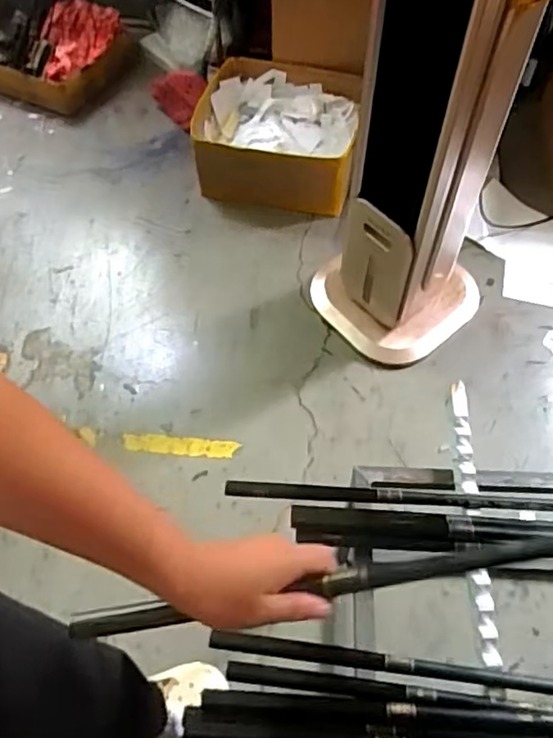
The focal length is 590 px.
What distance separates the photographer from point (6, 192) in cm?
171.6

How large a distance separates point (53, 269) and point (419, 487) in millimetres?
1165

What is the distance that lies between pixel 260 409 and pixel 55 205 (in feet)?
2.872

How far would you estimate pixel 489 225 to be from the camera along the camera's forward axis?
1.573 meters

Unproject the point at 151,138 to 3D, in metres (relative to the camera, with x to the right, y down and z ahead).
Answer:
(-0.383, -0.722, 1.799)

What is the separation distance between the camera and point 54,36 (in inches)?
72.08

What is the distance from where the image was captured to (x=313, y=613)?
46.7 centimetres

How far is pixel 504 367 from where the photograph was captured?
4.602ft

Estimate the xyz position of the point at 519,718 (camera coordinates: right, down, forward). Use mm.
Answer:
(258, 365, 646)

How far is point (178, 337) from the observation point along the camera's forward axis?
4.833 feet

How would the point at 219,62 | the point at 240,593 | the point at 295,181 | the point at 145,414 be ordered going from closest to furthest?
the point at 240,593
the point at 145,414
the point at 295,181
the point at 219,62

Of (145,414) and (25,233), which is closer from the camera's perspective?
(145,414)

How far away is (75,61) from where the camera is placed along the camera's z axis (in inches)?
71.71

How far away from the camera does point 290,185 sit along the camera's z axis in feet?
5.171

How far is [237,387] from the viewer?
4.576ft

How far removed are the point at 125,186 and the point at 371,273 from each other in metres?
0.843

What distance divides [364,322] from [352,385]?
165mm

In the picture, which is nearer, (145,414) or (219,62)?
(145,414)

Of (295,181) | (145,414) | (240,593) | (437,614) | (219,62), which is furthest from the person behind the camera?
(219,62)

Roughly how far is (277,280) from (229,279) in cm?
12.6

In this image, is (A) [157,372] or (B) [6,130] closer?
(A) [157,372]

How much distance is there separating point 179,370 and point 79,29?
1237mm

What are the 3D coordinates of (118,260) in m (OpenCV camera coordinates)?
(-0.418, -0.297, 1.598)
